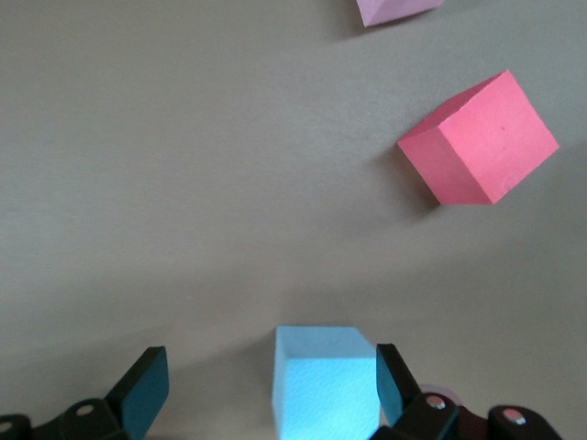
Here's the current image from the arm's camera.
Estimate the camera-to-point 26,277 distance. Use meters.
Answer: 0.235 m.
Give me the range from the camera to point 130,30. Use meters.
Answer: 0.242 m.
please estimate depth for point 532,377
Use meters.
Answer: 0.293 m.
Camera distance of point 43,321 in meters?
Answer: 0.238 m.
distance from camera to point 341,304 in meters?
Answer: 0.269 m.
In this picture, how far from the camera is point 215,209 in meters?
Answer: 0.254 m.
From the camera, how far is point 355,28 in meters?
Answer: 0.263 m.
